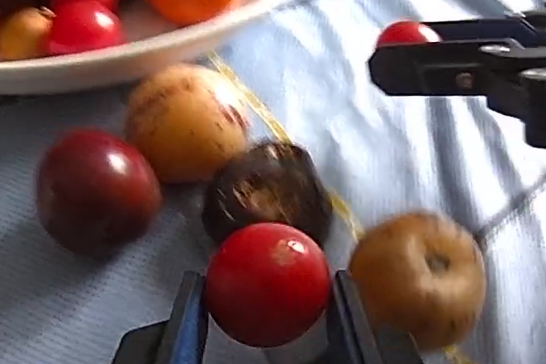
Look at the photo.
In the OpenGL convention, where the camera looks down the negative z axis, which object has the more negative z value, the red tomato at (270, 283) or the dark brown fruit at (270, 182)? the dark brown fruit
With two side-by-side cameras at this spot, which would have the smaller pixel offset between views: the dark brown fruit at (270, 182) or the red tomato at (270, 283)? the dark brown fruit
